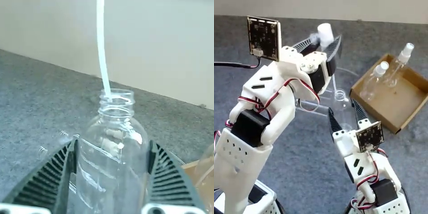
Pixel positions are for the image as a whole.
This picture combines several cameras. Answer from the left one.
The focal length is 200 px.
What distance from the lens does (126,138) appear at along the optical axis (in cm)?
11.8

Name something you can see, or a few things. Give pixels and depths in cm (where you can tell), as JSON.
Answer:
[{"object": "thin white dip tube", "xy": [101, 44]}, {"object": "mat", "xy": [55, 107], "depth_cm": 40.2}]

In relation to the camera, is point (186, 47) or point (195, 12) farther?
point (186, 47)

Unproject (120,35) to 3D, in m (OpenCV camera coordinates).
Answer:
(0.031, -0.162, 0.462)

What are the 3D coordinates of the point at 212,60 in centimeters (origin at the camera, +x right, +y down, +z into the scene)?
(20.8, -9.1, 40.5)

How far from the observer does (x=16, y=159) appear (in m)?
0.285

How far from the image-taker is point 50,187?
0.090 m

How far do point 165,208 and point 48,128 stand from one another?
0.981 ft

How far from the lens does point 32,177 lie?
3.61 inches

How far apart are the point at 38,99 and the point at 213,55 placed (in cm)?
35.8

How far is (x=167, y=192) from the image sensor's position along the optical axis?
89 mm

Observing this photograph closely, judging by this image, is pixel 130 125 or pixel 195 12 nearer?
pixel 130 125

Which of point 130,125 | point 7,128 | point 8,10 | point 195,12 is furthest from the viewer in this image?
point 8,10

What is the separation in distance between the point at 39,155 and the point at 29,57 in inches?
15.97

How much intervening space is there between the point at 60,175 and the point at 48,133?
25.1 cm

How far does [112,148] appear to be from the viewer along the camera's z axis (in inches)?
4.67

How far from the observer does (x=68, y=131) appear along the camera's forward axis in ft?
1.134

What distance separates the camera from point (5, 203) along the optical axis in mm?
74
